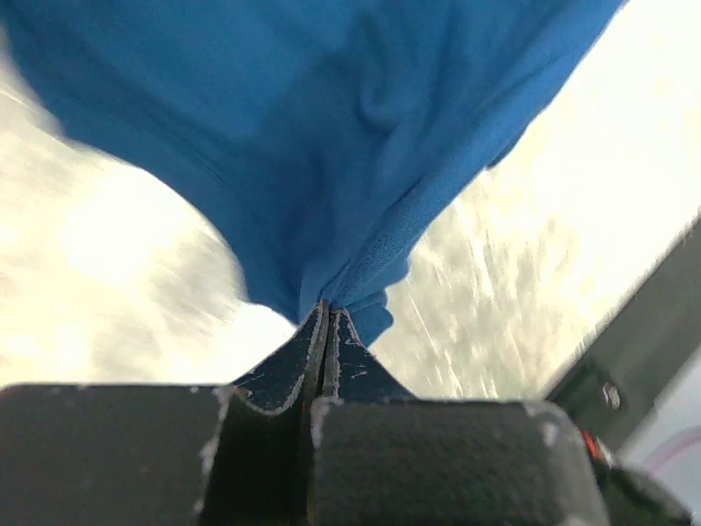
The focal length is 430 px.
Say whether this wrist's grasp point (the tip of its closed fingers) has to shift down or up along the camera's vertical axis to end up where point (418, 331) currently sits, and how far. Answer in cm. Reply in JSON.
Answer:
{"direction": "down", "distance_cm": 3.5}

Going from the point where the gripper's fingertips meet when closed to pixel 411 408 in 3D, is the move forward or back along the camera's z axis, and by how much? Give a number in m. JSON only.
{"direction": "back", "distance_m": 0.116}

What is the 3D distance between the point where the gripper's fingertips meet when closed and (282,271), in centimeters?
15.5

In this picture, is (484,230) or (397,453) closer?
(397,453)

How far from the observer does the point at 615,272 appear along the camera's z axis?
39.6cm

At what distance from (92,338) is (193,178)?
0.122 metres

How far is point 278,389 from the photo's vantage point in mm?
78

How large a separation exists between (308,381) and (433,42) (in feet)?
0.926

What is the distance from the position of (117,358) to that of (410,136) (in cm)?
24.7

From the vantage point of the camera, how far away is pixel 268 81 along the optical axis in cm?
27.7

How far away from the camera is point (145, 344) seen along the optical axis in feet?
0.936

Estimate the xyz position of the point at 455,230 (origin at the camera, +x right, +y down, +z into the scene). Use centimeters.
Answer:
(8.4, -2.8, 33.9)

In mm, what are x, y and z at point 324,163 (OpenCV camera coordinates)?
(-17, -71, 297)

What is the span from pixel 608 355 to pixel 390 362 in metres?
0.226

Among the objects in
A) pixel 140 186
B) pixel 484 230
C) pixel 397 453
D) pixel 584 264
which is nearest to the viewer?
pixel 397 453

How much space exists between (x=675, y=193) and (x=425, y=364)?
0.959 feet

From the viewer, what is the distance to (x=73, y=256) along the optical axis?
0.866 feet

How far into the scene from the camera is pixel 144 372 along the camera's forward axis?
0.288 m

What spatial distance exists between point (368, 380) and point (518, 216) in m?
0.310

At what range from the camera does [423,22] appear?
0.954 feet

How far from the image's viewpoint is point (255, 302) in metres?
0.302

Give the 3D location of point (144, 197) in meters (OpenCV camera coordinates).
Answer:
(-0.130, -0.043, 0.270)

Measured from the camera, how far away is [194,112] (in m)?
0.266

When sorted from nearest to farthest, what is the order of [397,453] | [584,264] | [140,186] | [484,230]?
[397,453] → [140,186] → [484,230] → [584,264]

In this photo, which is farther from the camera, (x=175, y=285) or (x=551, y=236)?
(x=551, y=236)

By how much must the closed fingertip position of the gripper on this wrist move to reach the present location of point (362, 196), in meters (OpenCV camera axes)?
(0.015, -0.064, 0.140)

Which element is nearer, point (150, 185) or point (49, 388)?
point (49, 388)
